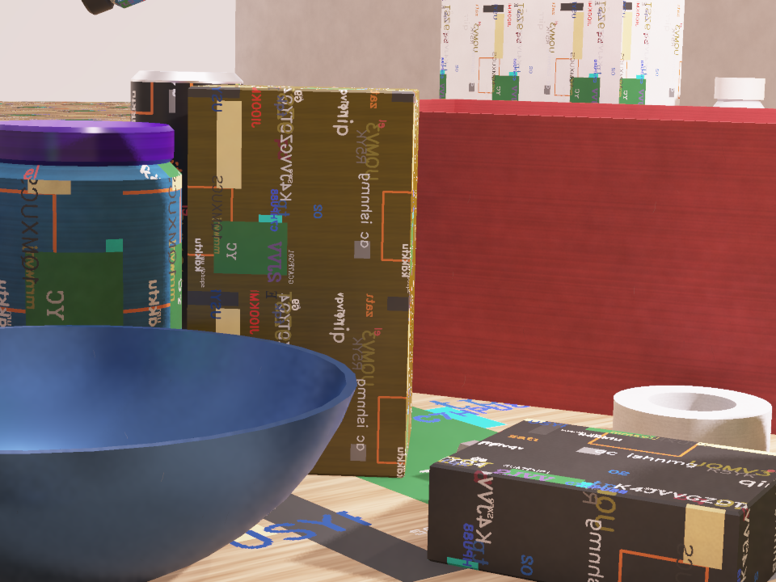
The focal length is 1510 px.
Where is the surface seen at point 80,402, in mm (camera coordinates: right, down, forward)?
(-100, 36, 491)

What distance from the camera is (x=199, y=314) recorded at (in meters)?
0.51

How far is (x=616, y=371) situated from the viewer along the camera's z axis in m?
0.61

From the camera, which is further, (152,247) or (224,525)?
(152,247)

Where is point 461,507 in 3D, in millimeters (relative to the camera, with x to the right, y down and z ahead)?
(20, 60, 418)

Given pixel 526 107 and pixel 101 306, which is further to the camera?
pixel 526 107

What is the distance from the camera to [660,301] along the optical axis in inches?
23.55

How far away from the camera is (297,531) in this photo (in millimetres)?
450

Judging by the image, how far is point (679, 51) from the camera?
0.96 metres

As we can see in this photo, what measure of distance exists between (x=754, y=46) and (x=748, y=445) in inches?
137.77

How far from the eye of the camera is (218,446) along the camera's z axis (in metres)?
0.36

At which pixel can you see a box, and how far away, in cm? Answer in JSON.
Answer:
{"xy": [313, 242], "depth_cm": 50.1}

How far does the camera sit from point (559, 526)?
40.4cm

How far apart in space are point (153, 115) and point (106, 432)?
246 mm

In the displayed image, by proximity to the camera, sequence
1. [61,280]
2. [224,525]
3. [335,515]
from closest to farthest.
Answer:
[224,525], [335,515], [61,280]

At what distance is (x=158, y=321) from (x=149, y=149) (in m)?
0.07

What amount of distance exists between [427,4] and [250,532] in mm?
4560

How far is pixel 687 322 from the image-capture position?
1.951ft
